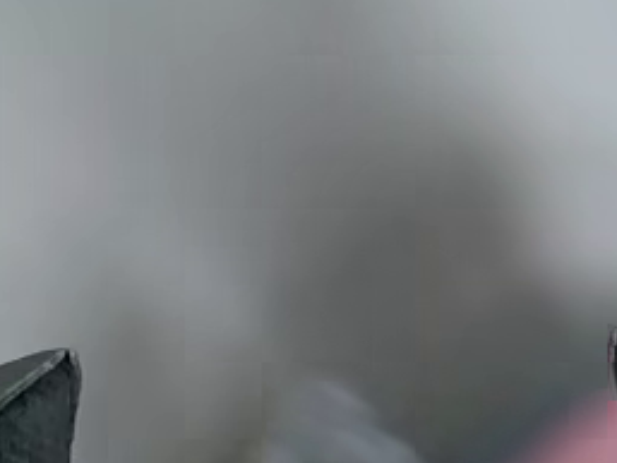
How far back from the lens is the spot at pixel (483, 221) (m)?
Somewhere near 0.190 m.
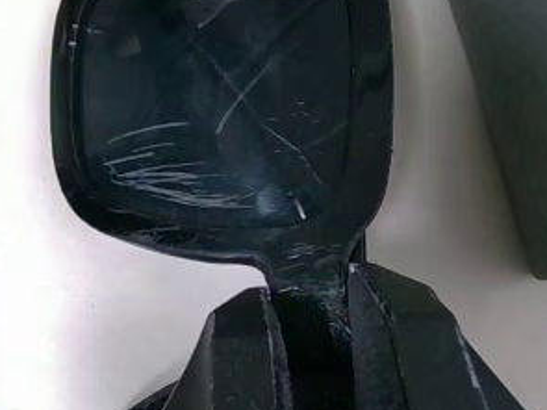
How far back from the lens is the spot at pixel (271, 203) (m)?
Somewhere near 0.101 m.
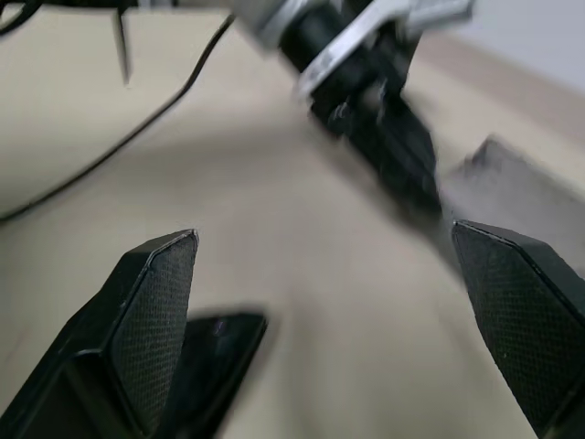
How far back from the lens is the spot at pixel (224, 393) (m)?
Somewhere near 0.163 m.
